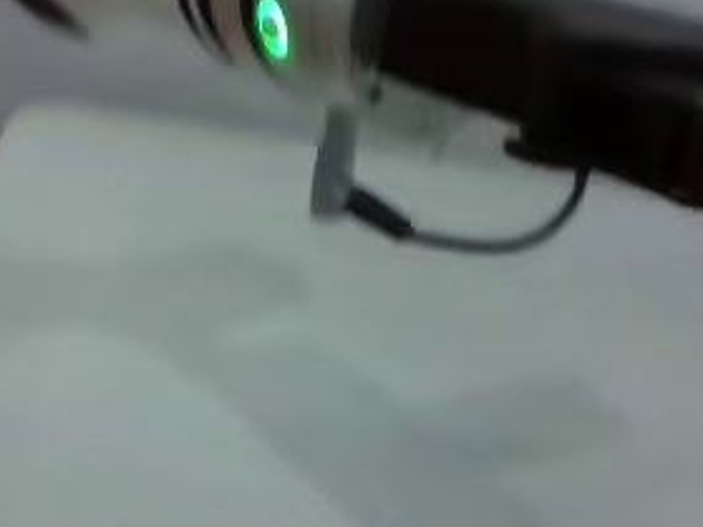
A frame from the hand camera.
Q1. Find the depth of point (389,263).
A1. 70.4 centimetres.

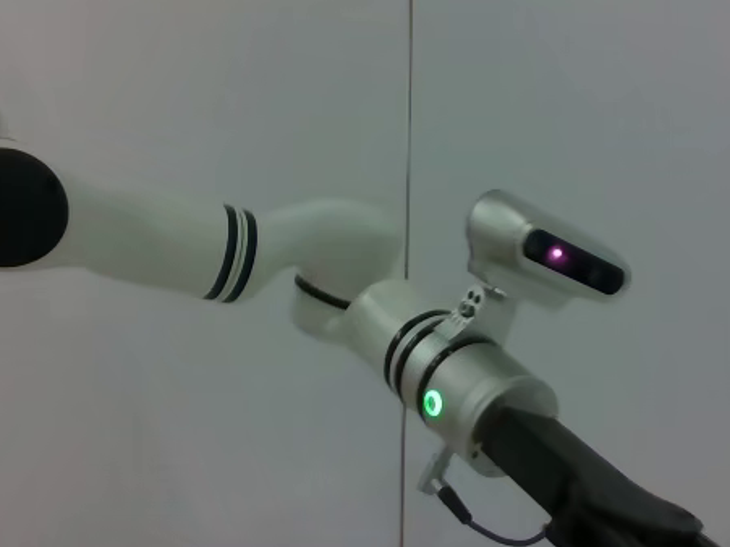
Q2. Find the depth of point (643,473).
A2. 87.7 centimetres.

